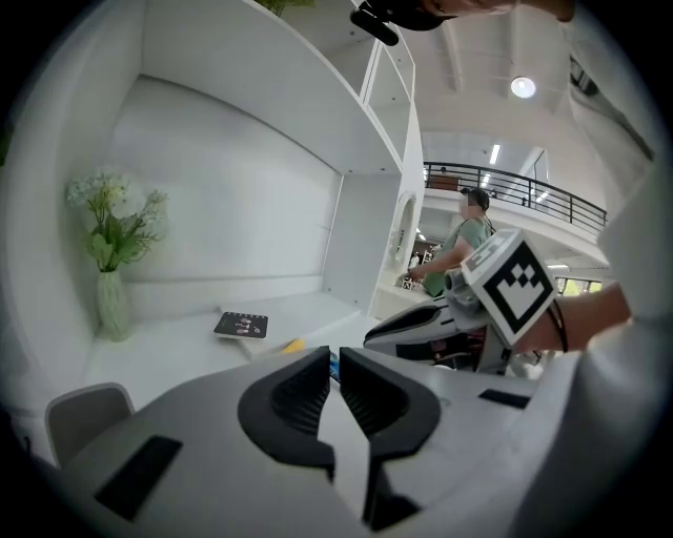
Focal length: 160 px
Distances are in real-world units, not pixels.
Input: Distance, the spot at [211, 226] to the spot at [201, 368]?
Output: Estimated: 29.6 centimeters.
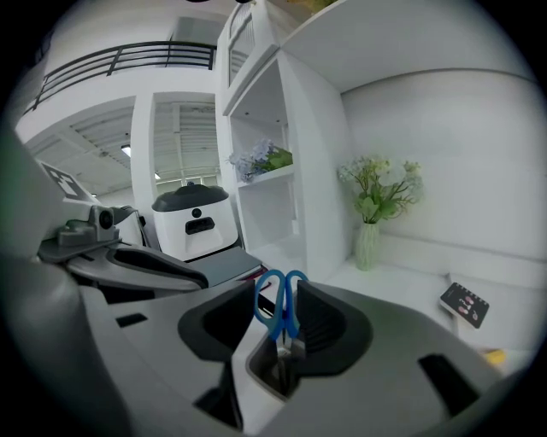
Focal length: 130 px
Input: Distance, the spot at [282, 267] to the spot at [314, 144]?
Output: Estimated: 30.8 centimeters.
